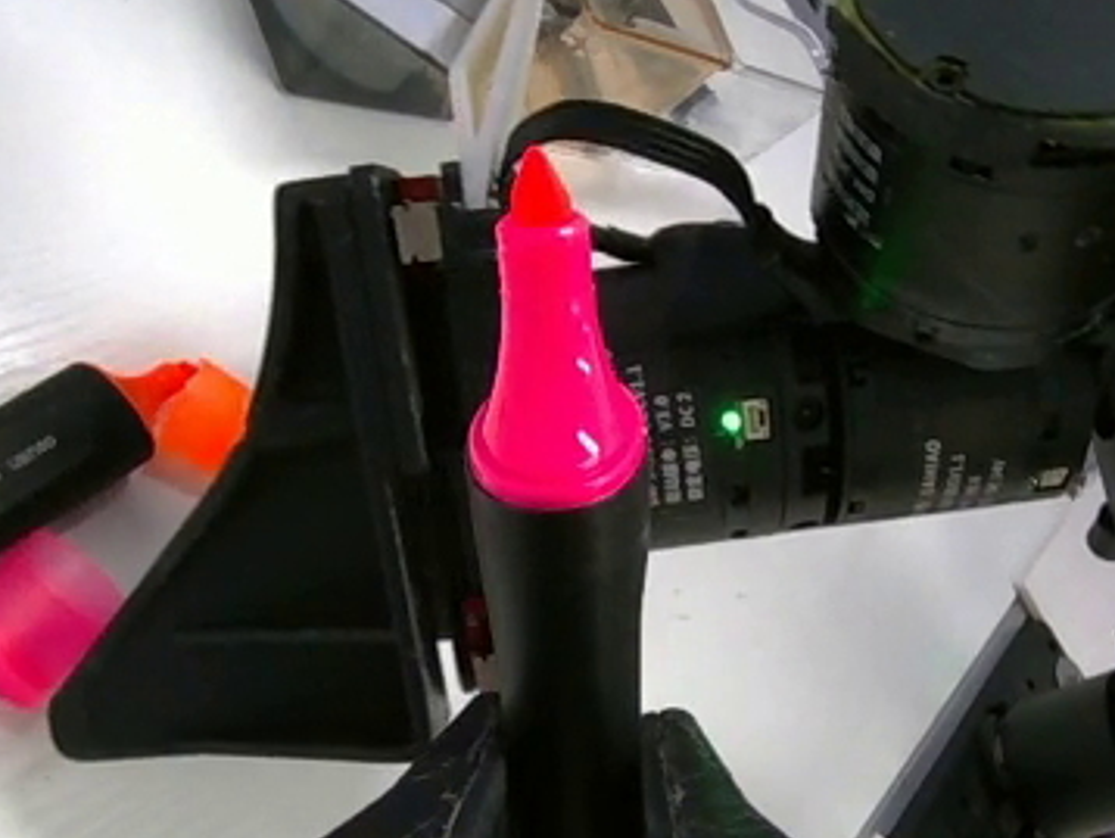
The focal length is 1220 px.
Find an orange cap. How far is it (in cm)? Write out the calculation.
Pixel: (197, 434)
Opposite edges: (175, 463), (232, 378)
Size in the image = √((232 − 175)² + (463 − 378)²) = 102 px
True size ≈ 2.6 cm
Depth = focal length × true size ÷ size in the image = 1220 × 2.6 ÷ 102 = 31.1 cm
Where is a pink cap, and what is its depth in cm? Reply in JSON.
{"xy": [45, 599], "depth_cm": 25.4}
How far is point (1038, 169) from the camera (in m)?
0.156
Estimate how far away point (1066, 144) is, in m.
0.151
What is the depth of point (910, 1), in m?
0.153
